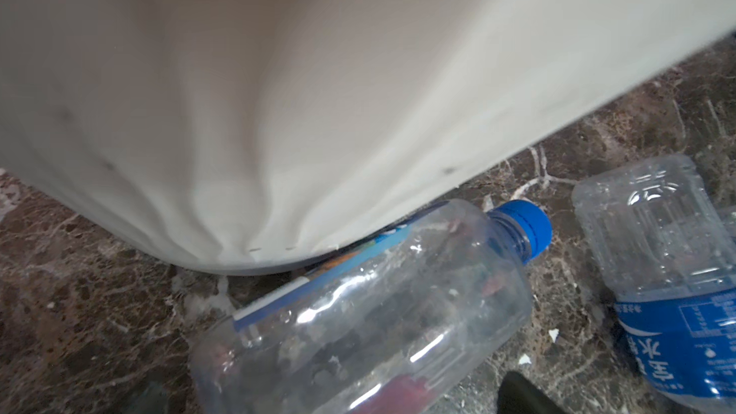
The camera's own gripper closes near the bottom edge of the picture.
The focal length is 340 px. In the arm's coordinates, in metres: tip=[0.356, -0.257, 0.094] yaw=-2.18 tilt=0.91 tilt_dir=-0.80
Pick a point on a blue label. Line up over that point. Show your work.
Blue label: pixel (711, 350)
Where the gripper would land: (312, 387)
Error right in the picture: about 0.206 m
Error up in the picture: about 0.010 m
Picture right, in the arm's axes = (cos(yaw), sin(yaw)) = (cos(-2.18), sin(-2.18)) = (-0.572, -0.820)
Picture up, in the arm's axes = (-sin(yaw), cos(yaw)) = (0.820, -0.572)
Move = error right * picture right + error up * picture up = 0.206 * (-0.572, -0.820) + 0.010 * (0.820, -0.572) = (-0.110, -0.175) m
Goal = tip + move = (0.356, -0.257) + (-0.110, -0.175) = (0.246, -0.432) m
Distance to move = sqrt((-0.110)^2 + (-0.175)^2) = 0.207 m
Lined up already (within 0.02 m)? 0.207 >= 0.02, so no
